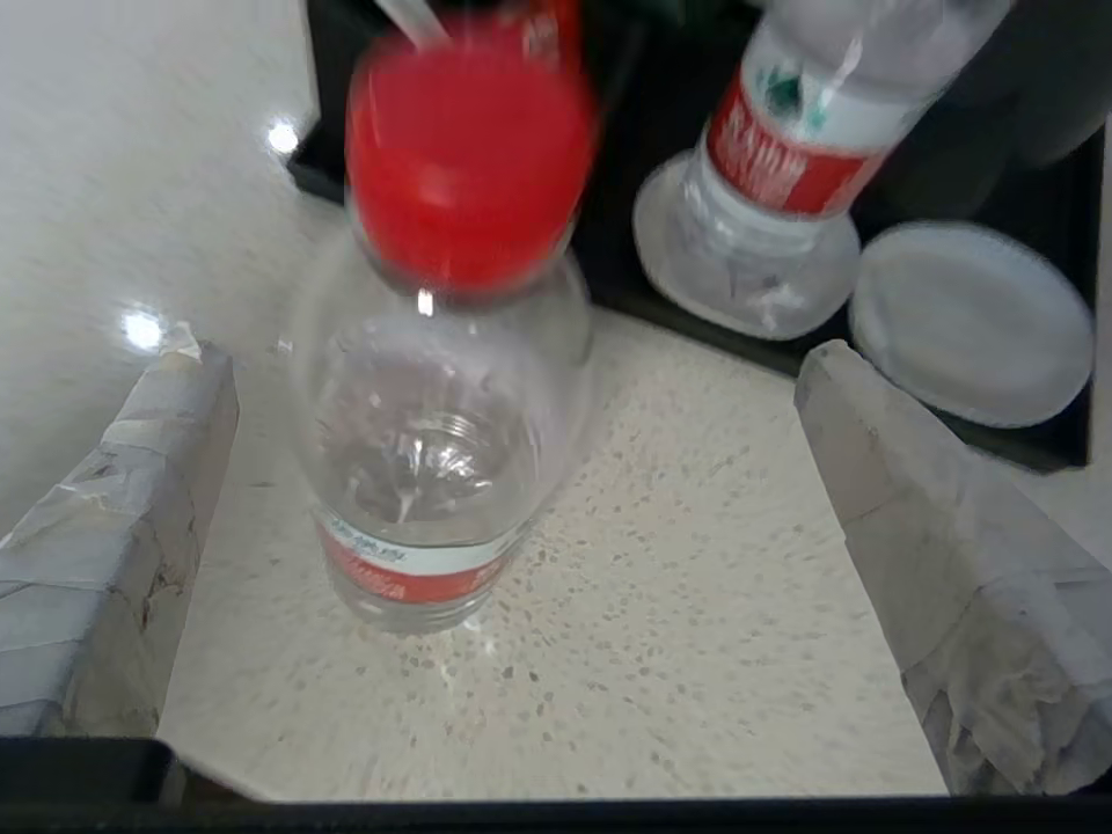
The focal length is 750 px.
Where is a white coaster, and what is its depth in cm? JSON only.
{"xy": [970, 326], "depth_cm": 30.9}
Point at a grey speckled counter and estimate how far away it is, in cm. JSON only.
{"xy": [699, 604], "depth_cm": 27.0}
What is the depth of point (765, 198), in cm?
26.6
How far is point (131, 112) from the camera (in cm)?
34.5
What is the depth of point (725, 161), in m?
0.270
